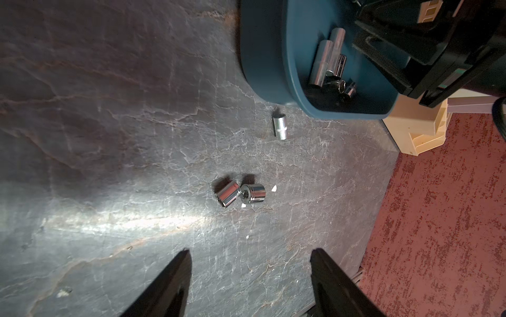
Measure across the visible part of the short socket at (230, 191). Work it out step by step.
Real size: about 2.2 cm
Edge pixels: (219, 201), (238, 185)
Size in the image = sqrt((238 - 219)^2 + (201 - 185)^2) = 25 px
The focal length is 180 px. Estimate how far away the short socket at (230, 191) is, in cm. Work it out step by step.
Distance from the camera = focal length * real size / size in the image = 180 * 2.2 / 25 = 15.8 cm
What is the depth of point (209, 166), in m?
0.160
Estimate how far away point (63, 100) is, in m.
0.095
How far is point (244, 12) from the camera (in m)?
0.135
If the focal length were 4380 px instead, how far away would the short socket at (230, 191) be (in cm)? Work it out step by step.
Distance from the camera = focal length * real size / size in the image = 4380 * 2.2 / 25 = 385.4 cm
